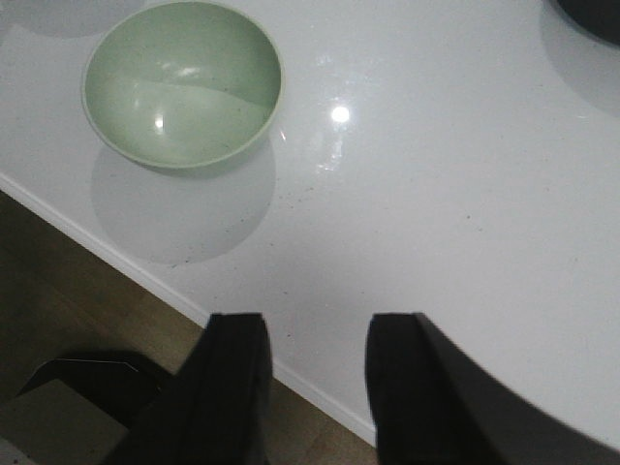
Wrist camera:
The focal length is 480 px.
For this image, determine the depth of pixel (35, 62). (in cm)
The depth is 39.4cm.
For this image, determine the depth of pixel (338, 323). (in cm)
The depth is 32.8cm.
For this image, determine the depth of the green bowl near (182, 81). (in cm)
The depth is 37.1cm.
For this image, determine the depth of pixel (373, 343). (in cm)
The depth is 10.1cm.
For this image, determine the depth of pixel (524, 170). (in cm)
The depth is 37.2cm.
